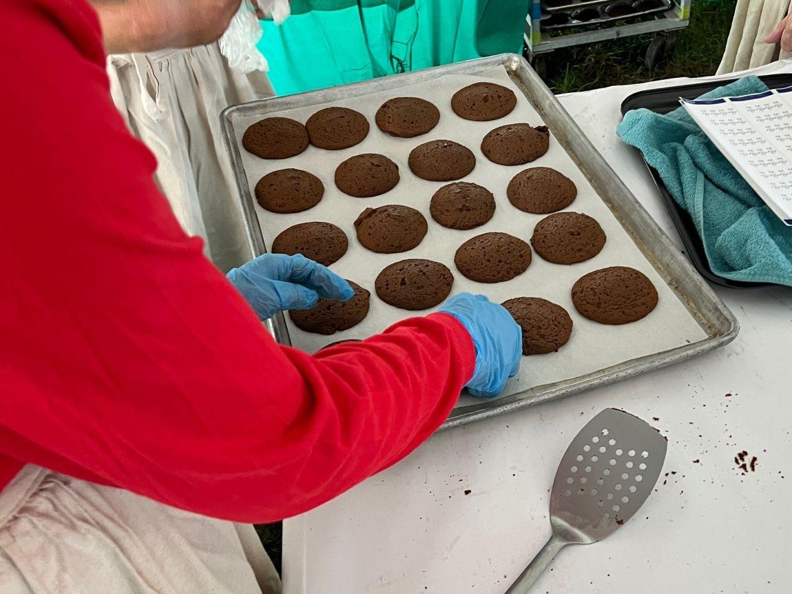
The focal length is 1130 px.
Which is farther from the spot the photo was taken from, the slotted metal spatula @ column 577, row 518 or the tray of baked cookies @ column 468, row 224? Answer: the tray of baked cookies
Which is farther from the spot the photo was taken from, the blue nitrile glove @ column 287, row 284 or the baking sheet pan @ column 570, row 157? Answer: the baking sheet pan
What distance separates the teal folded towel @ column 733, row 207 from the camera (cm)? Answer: 125.8 centimetres
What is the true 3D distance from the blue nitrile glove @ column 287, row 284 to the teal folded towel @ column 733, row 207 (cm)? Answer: 50.1 centimetres
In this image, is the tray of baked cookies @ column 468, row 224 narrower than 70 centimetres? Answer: yep
